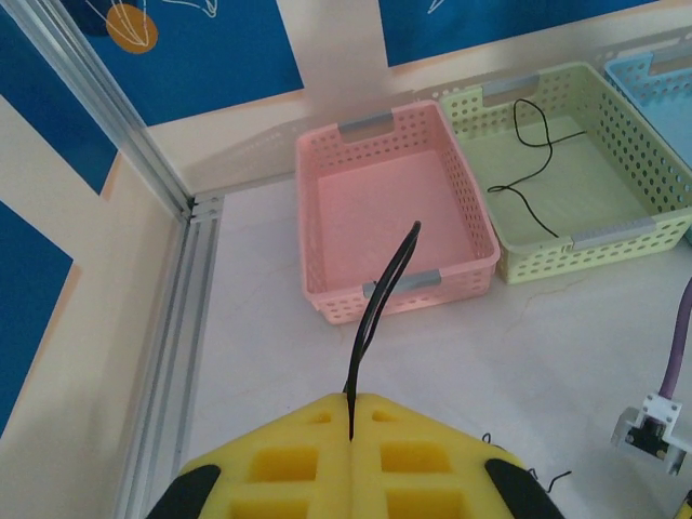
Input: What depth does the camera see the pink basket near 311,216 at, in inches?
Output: 22.4in
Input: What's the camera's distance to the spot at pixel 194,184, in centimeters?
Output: 74.1cm
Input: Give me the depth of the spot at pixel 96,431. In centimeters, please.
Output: 48.0cm
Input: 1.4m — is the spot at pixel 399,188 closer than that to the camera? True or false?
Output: true
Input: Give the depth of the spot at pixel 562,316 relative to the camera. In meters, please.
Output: 0.460m
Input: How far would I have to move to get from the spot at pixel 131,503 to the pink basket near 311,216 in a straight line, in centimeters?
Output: 39.0cm
